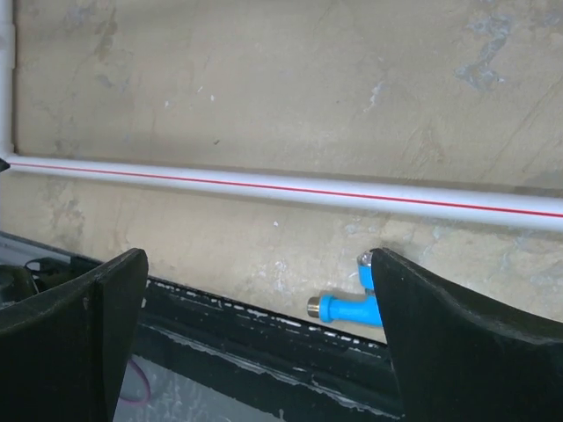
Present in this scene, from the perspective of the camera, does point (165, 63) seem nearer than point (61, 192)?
Yes

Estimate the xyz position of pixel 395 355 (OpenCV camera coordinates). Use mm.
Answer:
(38, 48, 127)

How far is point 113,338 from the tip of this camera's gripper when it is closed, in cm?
5.9

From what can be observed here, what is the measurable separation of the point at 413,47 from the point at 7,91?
63.7cm

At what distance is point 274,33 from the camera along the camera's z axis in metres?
0.400

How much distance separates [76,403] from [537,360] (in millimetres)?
100

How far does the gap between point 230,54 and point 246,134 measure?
3.61 inches

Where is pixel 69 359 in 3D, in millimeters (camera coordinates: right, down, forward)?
(-51, 35, 88)

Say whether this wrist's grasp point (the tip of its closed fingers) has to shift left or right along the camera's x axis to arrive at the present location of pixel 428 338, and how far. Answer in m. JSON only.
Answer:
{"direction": "right", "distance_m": 0.048}

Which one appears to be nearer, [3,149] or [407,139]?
[407,139]

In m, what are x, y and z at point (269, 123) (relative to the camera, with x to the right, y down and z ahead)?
(-0.013, -0.093, 0.408)

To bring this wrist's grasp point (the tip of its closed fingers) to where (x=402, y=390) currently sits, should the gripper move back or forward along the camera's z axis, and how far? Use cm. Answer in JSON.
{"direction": "back", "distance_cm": 2.9}

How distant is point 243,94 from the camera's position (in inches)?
16.57

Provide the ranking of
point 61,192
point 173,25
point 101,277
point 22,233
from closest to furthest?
point 101,277 < point 173,25 < point 61,192 < point 22,233

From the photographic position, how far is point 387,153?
35.5 cm

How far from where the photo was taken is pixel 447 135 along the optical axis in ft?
1.088

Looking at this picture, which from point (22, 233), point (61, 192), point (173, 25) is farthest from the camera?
point (22, 233)

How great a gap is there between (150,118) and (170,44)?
0.306 ft

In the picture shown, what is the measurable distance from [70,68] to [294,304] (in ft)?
1.565

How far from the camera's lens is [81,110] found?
54.8 cm

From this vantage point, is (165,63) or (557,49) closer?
(557,49)

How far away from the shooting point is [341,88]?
0.371 meters

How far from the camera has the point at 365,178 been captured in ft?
1.197

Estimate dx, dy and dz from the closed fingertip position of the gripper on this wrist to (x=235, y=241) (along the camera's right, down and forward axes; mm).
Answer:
(-44, 17, 287)

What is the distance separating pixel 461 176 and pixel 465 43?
10.9cm

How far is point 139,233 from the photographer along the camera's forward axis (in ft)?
1.663

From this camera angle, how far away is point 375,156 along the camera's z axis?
1.181 feet
